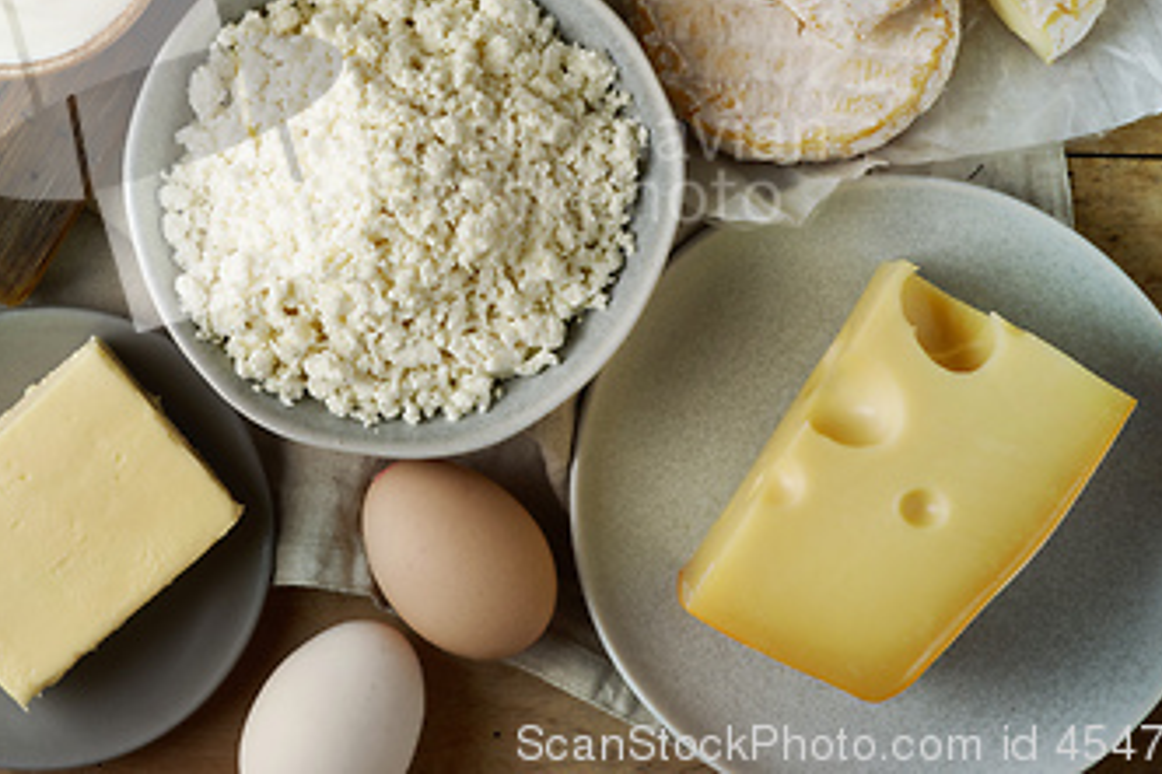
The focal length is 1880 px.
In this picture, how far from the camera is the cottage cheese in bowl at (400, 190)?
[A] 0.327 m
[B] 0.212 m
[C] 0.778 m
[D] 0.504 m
D
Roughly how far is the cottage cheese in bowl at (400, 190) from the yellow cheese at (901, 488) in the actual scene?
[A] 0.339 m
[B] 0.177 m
B
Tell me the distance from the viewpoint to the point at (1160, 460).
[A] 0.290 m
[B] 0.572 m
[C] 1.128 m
B
